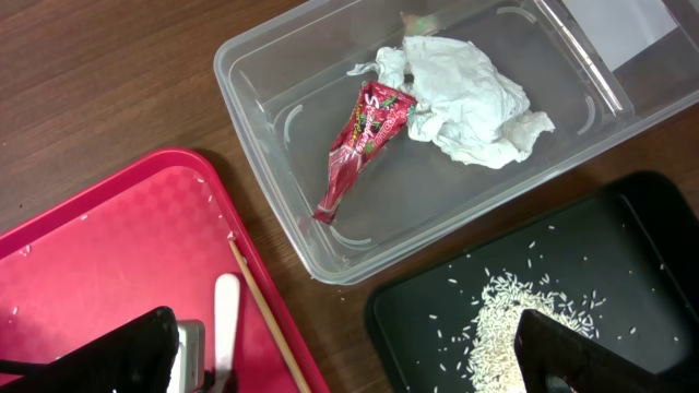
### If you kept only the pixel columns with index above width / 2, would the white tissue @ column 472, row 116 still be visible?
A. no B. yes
B. yes

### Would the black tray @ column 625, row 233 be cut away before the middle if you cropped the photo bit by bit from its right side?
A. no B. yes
B. yes

